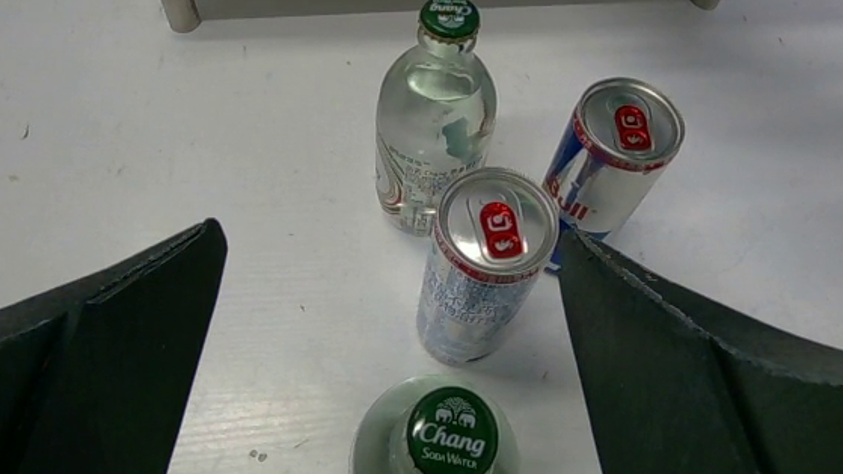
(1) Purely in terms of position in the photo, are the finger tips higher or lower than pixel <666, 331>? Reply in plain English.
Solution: The finger tips are higher in the photo.
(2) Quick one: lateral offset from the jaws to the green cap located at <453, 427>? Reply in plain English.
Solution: The lateral offset of the green cap located at <453, 427> from the gripper fingertips is 1.8 cm to the right.
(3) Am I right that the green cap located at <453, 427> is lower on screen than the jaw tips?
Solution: Yep.
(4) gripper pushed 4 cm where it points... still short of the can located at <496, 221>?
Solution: Yep.
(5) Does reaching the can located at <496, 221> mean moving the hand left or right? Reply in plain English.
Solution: Measured against the claw, the can located at <496, 221> lies right.
